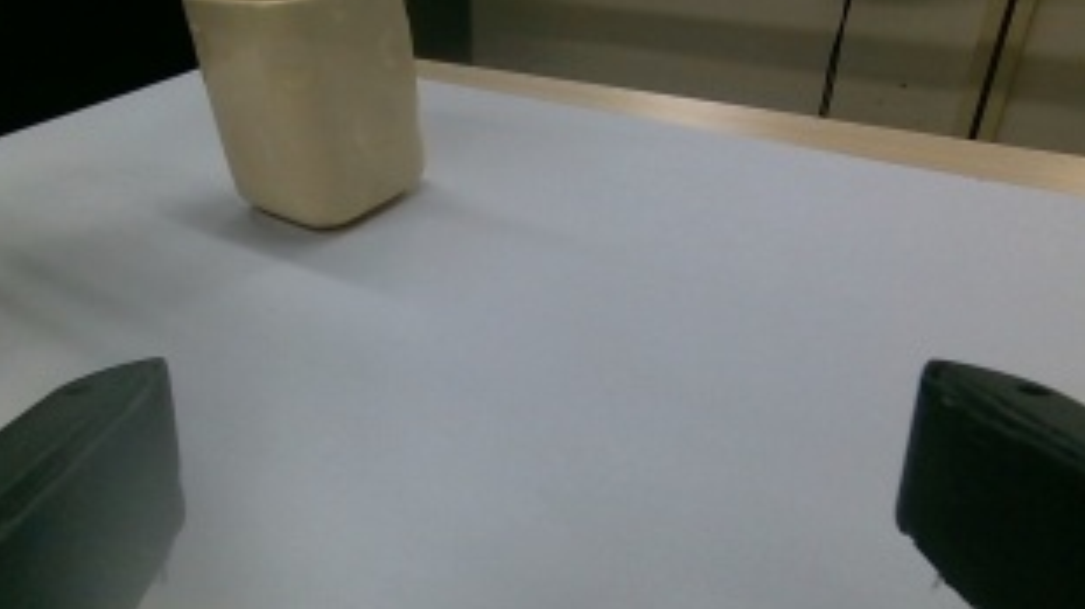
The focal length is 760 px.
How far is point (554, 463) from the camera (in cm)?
23.5
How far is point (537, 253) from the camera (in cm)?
34.0
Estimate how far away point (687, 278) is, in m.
0.313
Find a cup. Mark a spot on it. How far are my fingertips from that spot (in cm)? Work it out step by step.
Where the fingertips would meet: pixel (531, 393), depth ≈ 11.2 cm
Cup: pixel (309, 89), depth ≈ 33.2 cm
Ahead = object depth - fingertip depth = 33.2 - 11.2 = 22.0 cm
Right of the fingertips ≈ -7.9 cm
Down from the fingertips ≈ -11.7 cm
Straight-line distance = √(ahead² + right² + down²) = √(22.0² + (-7.9)² + (-11.7)²) = 26.1 cm
